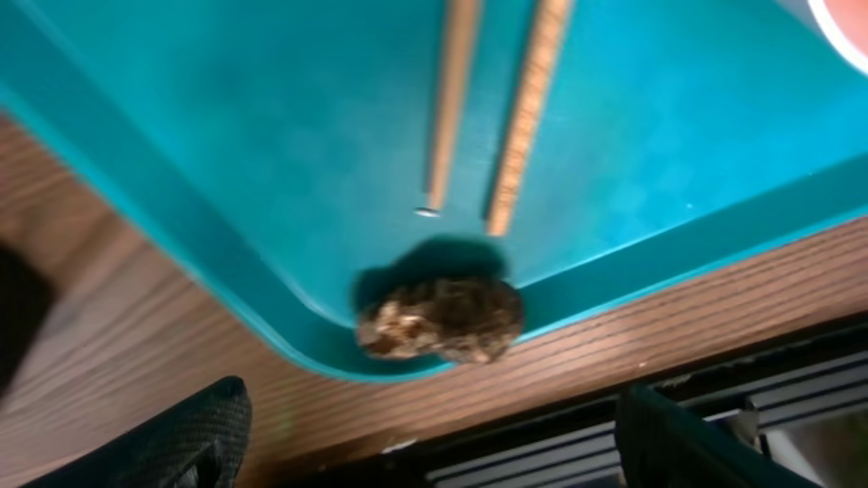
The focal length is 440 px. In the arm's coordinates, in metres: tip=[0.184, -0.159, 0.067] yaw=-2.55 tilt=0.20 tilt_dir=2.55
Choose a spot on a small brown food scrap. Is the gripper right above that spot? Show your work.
Small brown food scrap: at (450, 317)
Spot straight below the gripper: (418, 216)
Error right in the picture ≈ 0.009 m
Error up in the picture ≈ -0.026 m
Picture right, in the arm's axes = (cos(yaw), sin(yaw)) = (cos(-2.55), sin(-2.55)) = (-0.830, -0.558)
Picture up, in the arm's axes = (-sin(yaw), cos(yaw)) = (0.558, -0.830)
Move = error right × picture right + error up × picture up = 0.009 × (-0.830, -0.558) + (-0.026) × (0.558, -0.830) = (-0.022, 0.017) m
New position = tip + move = (0.184, -0.159) + (-0.022, 0.017) = (0.162, -0.142) m
Length of the move = √((-0.022)² + 0.017²) = 0.028 m
Lined up (within 0.02 m)? 0.028 ≥ 0.02, so no
